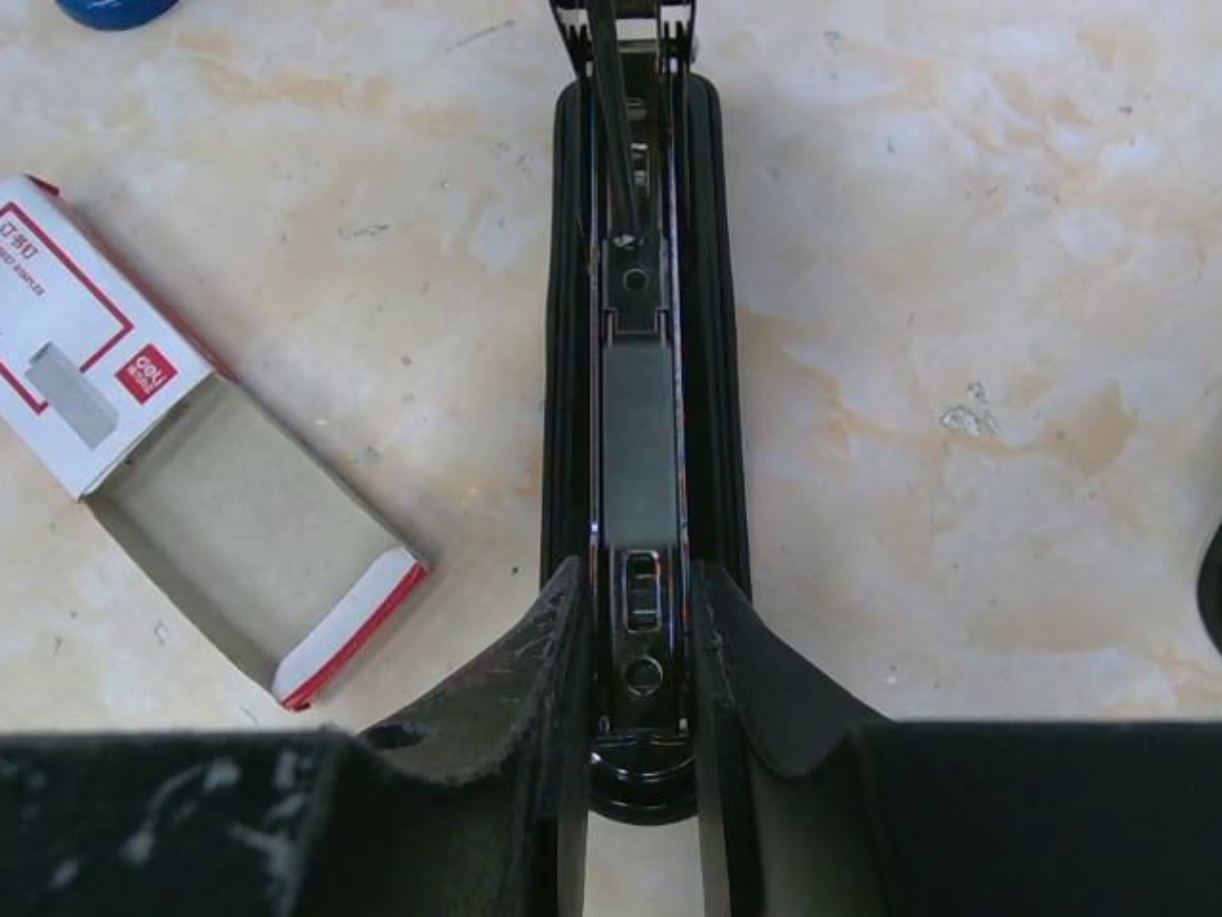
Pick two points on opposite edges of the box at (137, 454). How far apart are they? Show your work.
Real size ≈ 4.0 cm
Endpoints: (86, 504), (224, 369)
Size in pixels = √((224 − 86)² + (504 − 369)²) = 193 px
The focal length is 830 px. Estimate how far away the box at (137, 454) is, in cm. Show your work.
Depth = focal length × real size ÷ size in pixels = 830 × 4.0 ÷ 193 = 17.2 cm
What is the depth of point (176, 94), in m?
0.200
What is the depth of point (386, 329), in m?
0.184
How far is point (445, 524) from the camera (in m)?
0.174
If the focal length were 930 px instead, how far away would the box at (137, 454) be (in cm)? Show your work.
Depth = focal length × real size ÷ size in pixels = 930 × 4.0 ÷ 193 = 19.3 cm
